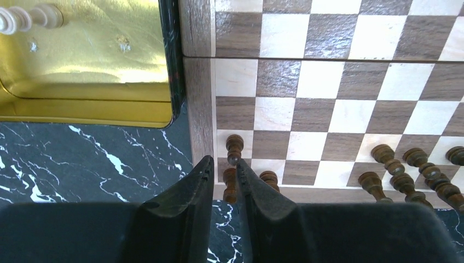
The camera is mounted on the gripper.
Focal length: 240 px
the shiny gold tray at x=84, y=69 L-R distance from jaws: Left 0.12 m.
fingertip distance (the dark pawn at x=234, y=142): 0.05 m.
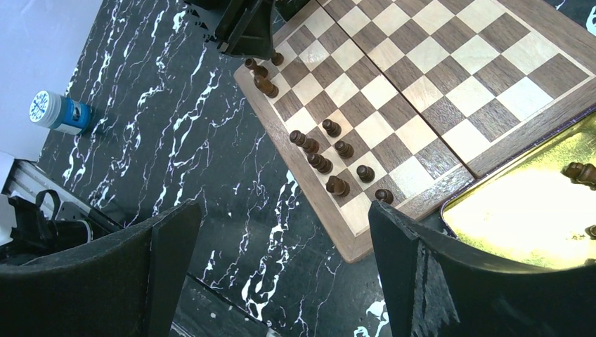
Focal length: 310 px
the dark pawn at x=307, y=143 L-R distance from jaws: Right 0.02 m.
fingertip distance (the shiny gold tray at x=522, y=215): 0.24 m.
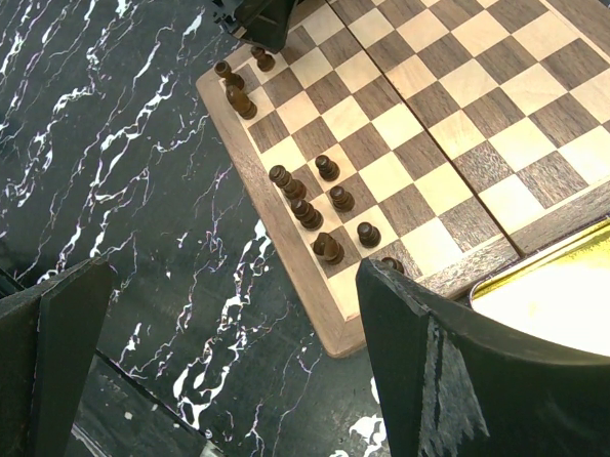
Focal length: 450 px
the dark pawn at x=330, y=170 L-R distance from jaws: Right 0.07 m.
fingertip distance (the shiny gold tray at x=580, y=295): 0.26 m.
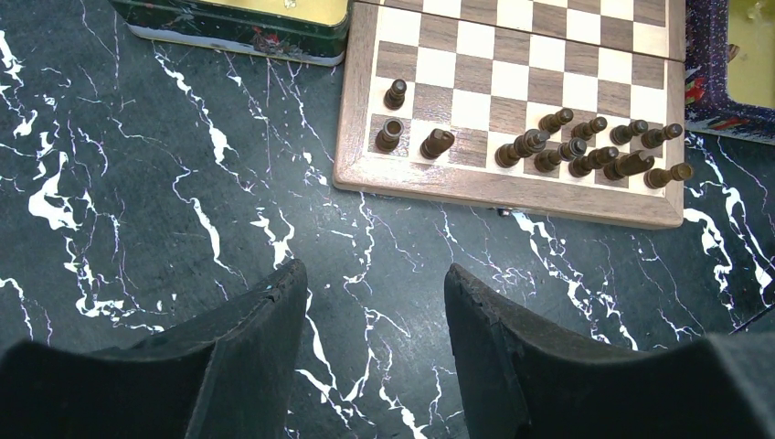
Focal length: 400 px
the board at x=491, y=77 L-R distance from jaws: Right 0.09 m.
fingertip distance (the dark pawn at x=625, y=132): 0.27 m.
